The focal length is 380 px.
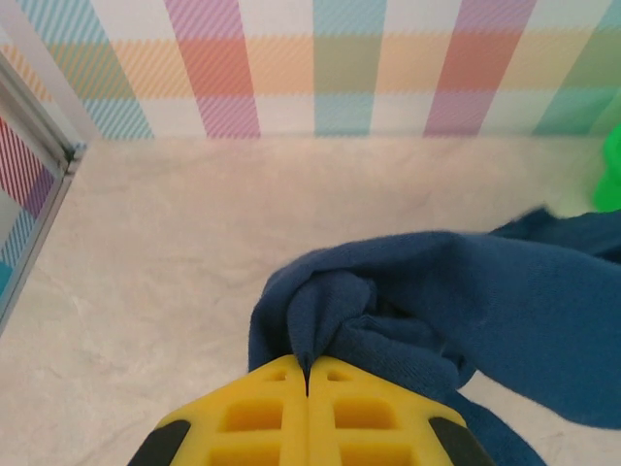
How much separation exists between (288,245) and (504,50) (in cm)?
37.8

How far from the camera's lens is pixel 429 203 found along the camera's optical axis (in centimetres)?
53.2

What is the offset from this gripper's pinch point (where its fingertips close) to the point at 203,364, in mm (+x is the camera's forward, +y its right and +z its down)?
(333, -115, 111)

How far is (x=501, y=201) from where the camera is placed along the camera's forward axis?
1.739 feet

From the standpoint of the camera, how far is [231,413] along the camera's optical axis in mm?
69

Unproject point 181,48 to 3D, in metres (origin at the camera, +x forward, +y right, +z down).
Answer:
(0.492, -0.160, -0.242)

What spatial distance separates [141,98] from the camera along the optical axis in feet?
1.831

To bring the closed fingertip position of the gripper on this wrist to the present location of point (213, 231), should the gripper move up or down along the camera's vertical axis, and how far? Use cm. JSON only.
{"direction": "up", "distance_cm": 3.9}

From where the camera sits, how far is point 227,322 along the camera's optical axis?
450mm

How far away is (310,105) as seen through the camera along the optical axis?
0.565 metres

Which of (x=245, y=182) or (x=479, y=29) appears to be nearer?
(x=479, y=29)

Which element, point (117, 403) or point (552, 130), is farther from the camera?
point (552, 130)

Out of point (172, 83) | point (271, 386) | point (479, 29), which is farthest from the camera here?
point (172, 83)

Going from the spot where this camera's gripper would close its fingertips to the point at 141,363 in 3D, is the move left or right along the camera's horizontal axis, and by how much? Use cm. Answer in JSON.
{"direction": "left", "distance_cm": 18.6}

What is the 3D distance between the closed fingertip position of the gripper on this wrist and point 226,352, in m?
0.364

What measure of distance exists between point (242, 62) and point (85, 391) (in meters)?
0.443

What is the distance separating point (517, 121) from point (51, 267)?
705mm

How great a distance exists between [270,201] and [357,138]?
180mm

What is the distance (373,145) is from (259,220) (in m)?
0.219

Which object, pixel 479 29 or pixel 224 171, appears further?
pixel 224 171

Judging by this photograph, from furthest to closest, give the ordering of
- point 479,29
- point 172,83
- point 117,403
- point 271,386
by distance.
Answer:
point 172,83, point 479,29, point 117,403, point 271,386

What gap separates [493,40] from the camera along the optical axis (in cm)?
47.8

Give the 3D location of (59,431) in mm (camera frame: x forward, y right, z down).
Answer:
(394, -257, 206)

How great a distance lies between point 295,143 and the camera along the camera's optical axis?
60.2 centimetres

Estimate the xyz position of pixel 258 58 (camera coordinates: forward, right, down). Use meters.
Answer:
(0.505, -0.062, -0.234)

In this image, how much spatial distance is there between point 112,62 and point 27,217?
0.896ft

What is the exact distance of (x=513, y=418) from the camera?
385mm
